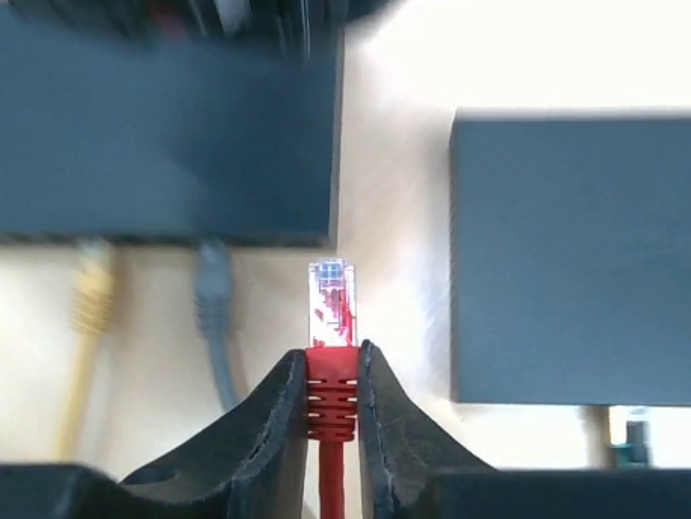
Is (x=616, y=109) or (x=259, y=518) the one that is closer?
(x=259, y=518)

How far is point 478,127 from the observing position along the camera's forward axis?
0.684ft

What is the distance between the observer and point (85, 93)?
0.223 m

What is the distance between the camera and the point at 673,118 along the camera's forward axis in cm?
20.3

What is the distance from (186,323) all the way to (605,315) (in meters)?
0.148

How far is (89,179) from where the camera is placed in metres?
0.215

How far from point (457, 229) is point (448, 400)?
0.202 feet

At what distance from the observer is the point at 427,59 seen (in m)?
0.244

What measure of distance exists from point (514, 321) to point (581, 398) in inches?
1.23

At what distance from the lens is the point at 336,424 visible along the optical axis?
0.132 m

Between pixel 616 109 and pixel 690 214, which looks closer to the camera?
pixel 690 214

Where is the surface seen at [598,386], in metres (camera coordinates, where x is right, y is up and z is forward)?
(0.079, -0.040, 0.184)

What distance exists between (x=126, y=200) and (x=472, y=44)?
148 millimetres

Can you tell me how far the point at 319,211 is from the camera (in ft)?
0.679

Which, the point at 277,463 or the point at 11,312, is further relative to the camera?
the point at 11,312

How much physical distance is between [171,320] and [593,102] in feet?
0.601

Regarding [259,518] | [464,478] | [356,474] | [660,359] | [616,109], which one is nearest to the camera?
[464,478]

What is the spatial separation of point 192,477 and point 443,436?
0.038 meters

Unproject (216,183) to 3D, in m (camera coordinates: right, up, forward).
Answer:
(-0.045, 0.026, 0.211)

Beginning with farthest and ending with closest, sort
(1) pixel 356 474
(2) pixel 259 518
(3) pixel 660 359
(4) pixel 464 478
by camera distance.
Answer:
(1) pixel 356 474 → (3) pixel 660 359 → (2) pixel 259 518 → (4) pixel 464 478

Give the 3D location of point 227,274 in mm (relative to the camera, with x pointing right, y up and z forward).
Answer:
(-42, -6, 215)

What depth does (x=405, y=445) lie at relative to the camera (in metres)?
0.085

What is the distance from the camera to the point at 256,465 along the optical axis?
0.077m
